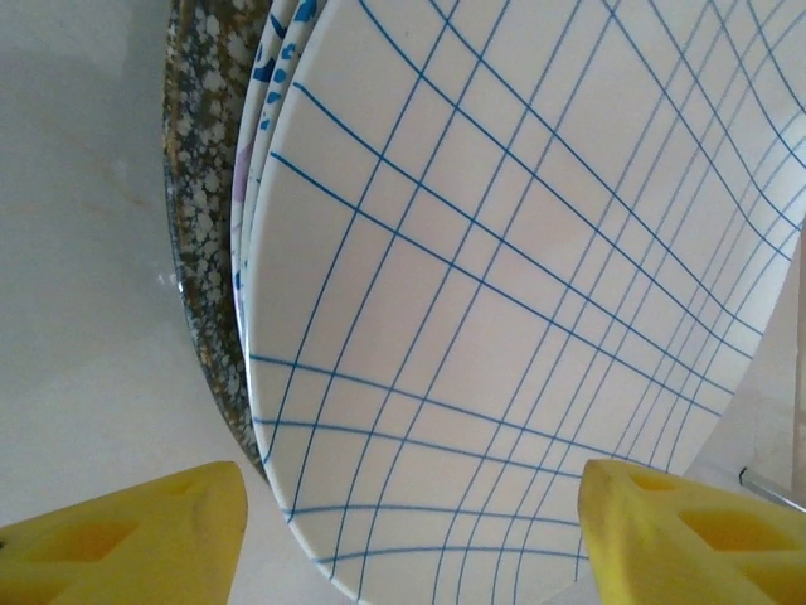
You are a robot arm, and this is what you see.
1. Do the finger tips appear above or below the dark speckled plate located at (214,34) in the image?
Below
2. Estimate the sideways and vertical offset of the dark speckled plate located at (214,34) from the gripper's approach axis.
Left: 34mm / up: 77mm
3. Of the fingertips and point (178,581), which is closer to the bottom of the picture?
Point (178,581)
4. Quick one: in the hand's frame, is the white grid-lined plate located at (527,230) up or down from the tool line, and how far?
Up: 29mm
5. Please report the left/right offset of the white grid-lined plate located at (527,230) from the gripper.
Right: 33mm
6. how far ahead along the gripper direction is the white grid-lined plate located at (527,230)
69mm
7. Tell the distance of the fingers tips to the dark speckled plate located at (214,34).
88mm
